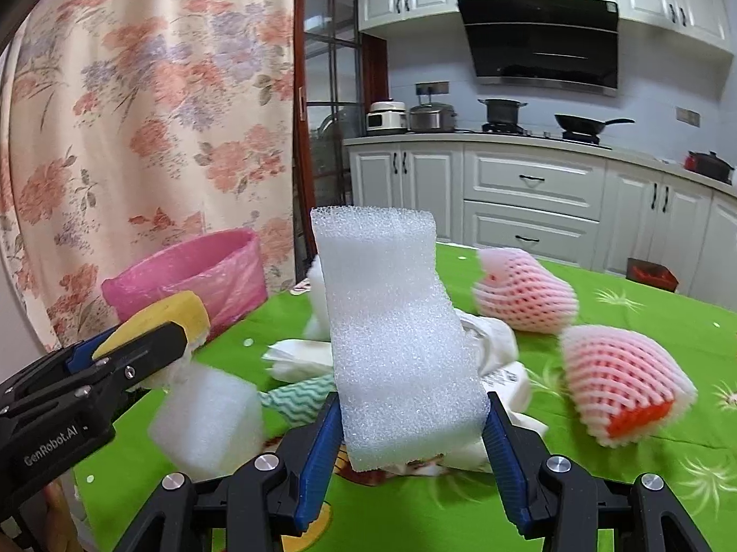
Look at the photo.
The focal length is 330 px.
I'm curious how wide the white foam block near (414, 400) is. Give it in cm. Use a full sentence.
The real width of the white foam block near (414, 400) is roughly 4.9 cm.

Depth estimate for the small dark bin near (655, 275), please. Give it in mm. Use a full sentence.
Measured from the camera, the small dark bin near (655, 275) is 1211 mm away.

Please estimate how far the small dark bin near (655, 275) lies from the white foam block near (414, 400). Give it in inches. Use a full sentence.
The distance separating the small dark bin near (655, 275) and the white foam block near (414, 400) is roughly 63.2 in.

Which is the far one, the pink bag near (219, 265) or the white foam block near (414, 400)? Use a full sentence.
Comparing how far the pink bag near (219, 265) and the white foam block near (414, 400) are from the camera, the farther is the pink bag.

